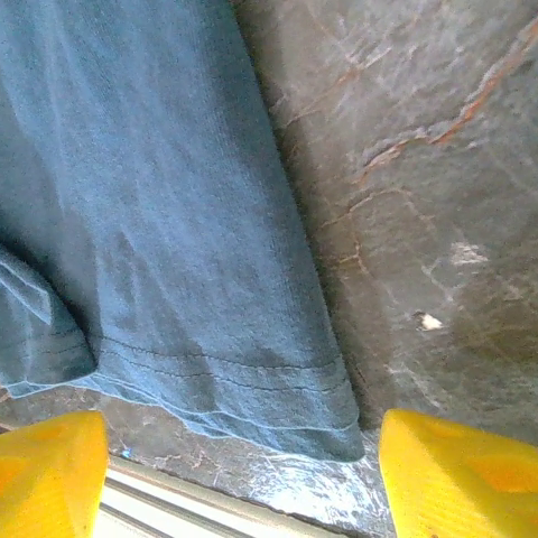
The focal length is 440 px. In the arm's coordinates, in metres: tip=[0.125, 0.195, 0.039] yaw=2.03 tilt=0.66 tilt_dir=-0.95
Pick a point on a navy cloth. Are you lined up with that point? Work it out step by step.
Navy cloth: at (81, 165)
Where the gripper would land if lowered vertically: (294, 373)
Error right in the image: about -0.072 m
Error up in the image: about 0.038 m
Image right, in the arm's axes = (cos(yaw), sin(yaw)) = (cos(2.03), sin(2.03)) = (-0.443, 0.896)
Image up, in the arm's axes = (-sin(yaw), cos(yaw)) = (-0.896, -0.443)
Move = error right * image right + error up * image up = -0.072 * (-0.443, 0.896) + 0.038 * (-0.896, -0.443) = (-0.002, -0.081) m
Target = tip + move = (0.125, 0.195) + (-0.002, -0.081) = (0.123, 0.114) m
Distance to move = sqrt((-0.002)^2 + (-0.081)^2) = 0.081 m
Lined up (within 0.02 m)? 0.081 >= 0.02, so no
